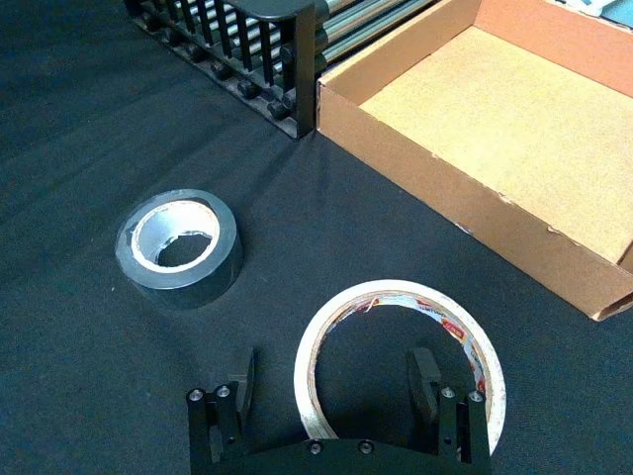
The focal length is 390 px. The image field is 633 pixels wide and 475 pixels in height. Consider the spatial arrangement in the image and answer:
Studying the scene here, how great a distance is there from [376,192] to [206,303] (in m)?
0.118

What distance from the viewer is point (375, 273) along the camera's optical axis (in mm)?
208

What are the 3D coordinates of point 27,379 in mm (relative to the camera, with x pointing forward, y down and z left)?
(177, 63, 134)

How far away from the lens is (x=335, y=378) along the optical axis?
0.179 meters

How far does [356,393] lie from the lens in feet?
0.574

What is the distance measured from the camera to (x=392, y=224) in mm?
225

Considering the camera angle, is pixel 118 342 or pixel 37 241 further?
pixel 37 241

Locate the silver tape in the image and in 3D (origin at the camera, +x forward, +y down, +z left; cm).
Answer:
(179, 247), at (21.5, 0.3, 7.7)

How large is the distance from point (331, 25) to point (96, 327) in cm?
20.8

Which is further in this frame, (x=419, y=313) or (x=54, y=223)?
(x=54, y=223)

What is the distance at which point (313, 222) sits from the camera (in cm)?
22.6

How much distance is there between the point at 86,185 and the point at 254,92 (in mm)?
127

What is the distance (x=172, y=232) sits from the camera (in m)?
0.212

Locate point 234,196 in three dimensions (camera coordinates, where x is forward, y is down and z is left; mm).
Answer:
(236, -28, 51)

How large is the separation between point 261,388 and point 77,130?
222 mm

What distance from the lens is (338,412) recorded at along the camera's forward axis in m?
0.171

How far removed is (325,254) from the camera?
21.4 centimetres

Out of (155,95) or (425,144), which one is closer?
(425,144)
